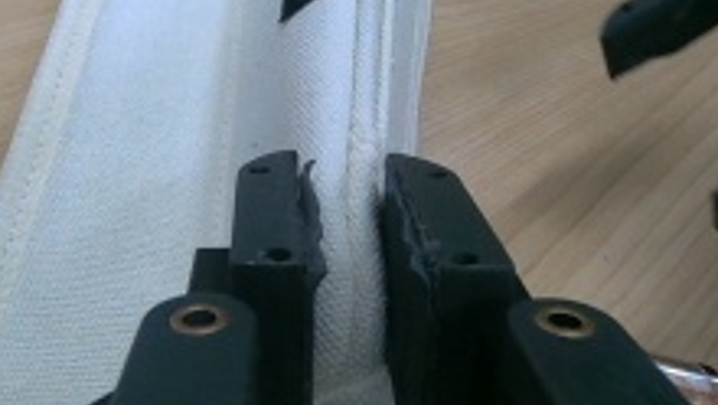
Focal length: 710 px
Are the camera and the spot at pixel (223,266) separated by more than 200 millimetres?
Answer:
no
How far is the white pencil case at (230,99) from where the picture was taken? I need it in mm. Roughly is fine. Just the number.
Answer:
204
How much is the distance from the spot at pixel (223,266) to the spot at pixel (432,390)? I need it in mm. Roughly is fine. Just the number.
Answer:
31
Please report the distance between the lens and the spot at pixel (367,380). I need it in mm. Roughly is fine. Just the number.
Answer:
108
